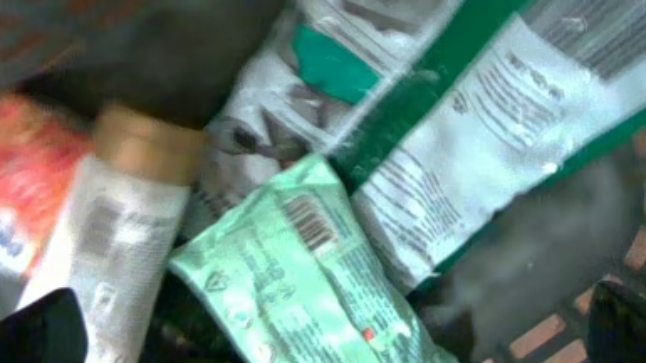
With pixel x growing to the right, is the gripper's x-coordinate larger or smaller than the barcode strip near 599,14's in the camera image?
smaller
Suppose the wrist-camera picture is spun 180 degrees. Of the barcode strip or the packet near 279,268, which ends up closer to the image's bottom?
the barcode strip
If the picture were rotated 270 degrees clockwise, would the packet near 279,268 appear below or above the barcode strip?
below
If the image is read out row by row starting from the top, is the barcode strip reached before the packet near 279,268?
yes
